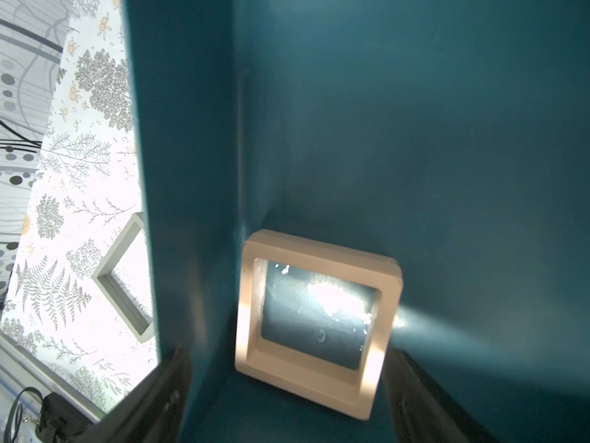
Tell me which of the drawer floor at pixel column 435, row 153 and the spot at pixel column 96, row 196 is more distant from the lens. The spot at pixel column 96, row 196.
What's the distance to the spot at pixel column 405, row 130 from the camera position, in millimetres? ~106 millimetres.
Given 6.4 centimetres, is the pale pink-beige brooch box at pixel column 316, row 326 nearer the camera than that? No.
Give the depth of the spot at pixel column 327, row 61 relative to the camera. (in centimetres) ~10.6 centimetres.
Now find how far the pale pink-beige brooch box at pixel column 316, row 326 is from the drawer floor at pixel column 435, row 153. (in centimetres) ~9.4 centimetres.
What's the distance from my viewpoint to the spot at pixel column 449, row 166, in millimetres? ~105 millimetres.
